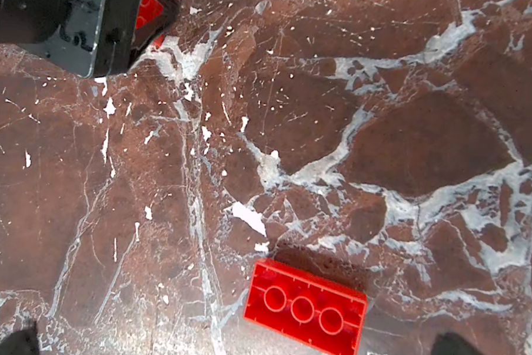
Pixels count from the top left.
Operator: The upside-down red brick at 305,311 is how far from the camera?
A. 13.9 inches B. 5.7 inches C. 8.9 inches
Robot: C.
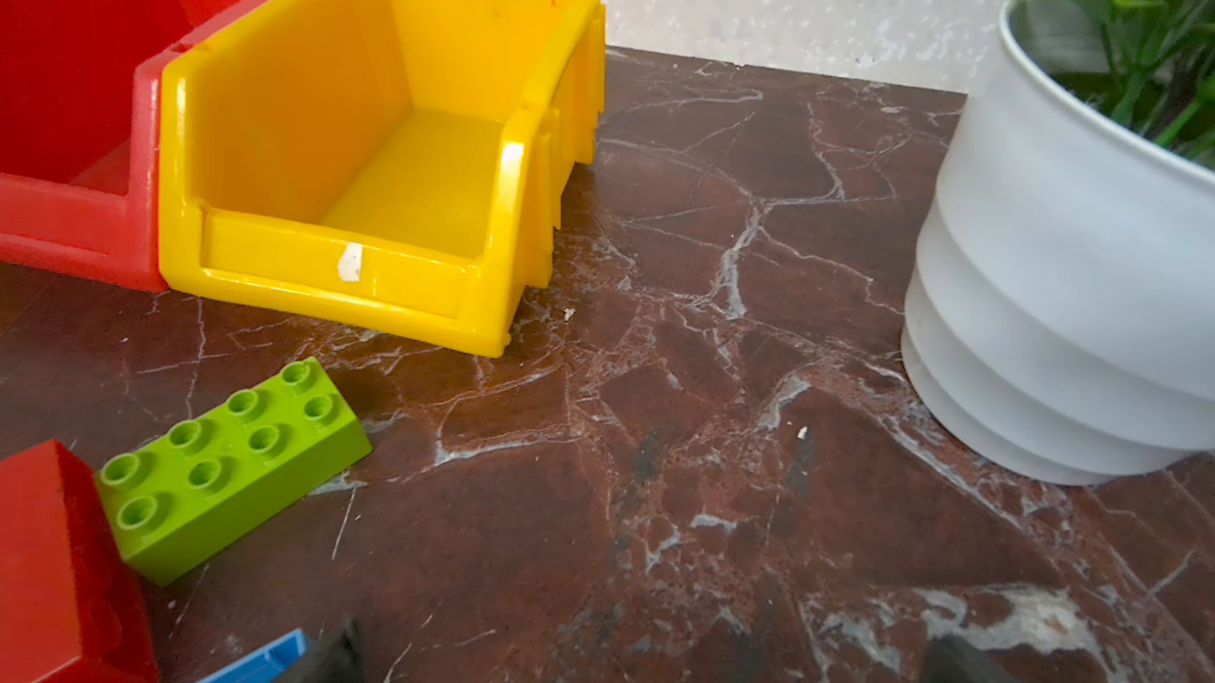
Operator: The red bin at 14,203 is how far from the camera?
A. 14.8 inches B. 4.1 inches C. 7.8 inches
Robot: C.
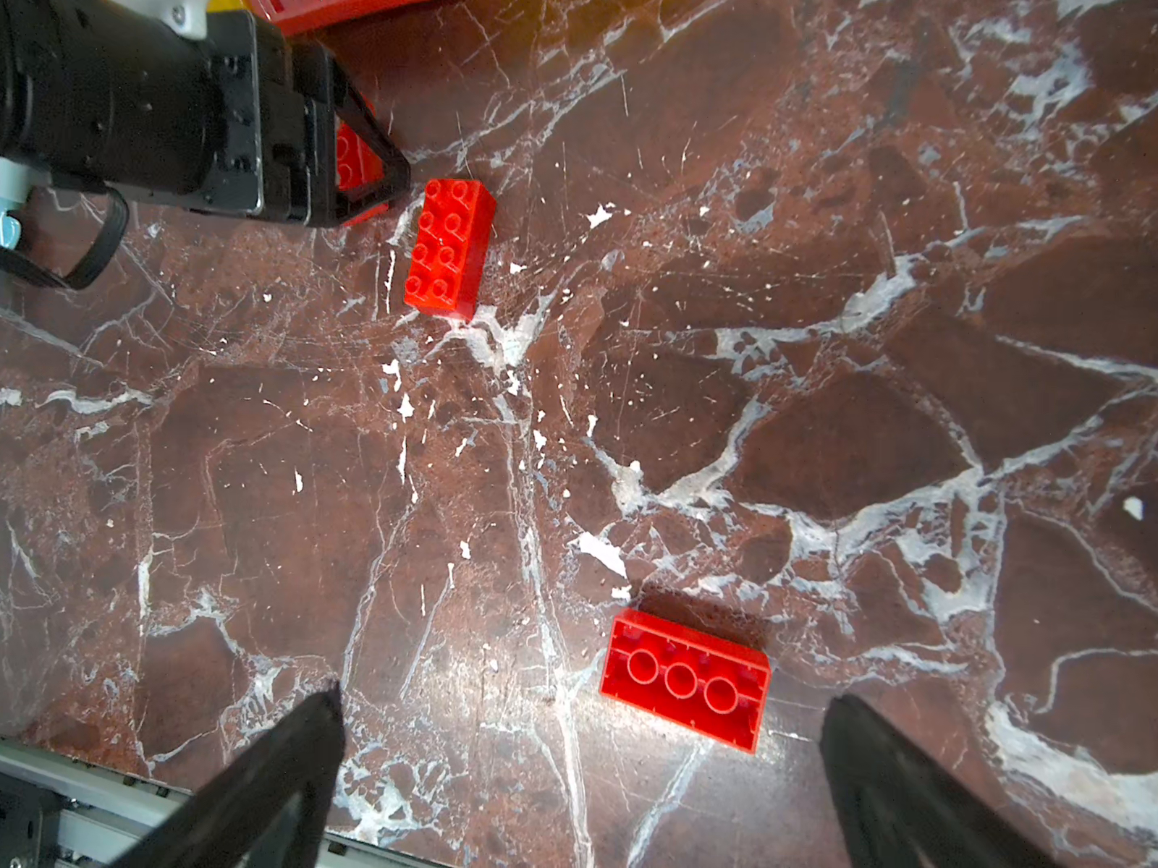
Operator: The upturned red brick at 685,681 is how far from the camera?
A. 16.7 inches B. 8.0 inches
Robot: B.
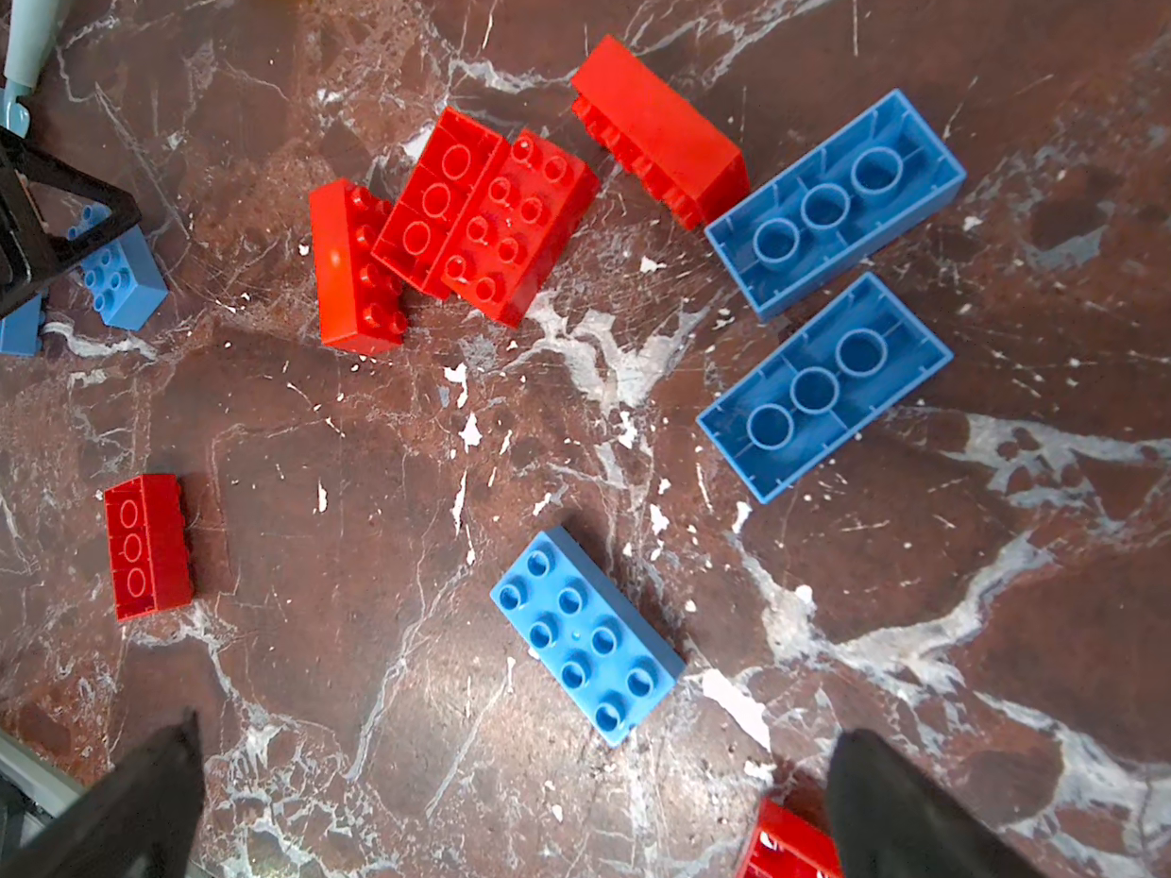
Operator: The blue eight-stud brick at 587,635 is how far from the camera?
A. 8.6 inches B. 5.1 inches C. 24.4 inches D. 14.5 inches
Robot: A.
